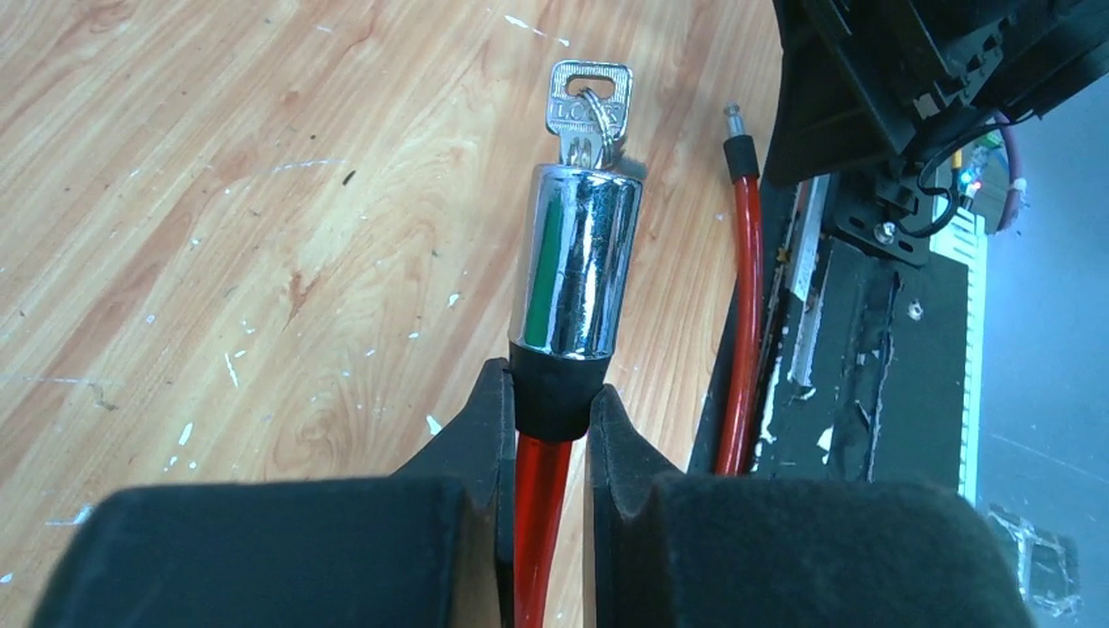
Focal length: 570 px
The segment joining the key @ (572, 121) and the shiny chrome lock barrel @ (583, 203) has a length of 2 centimetres.
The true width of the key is 2 centimetres.
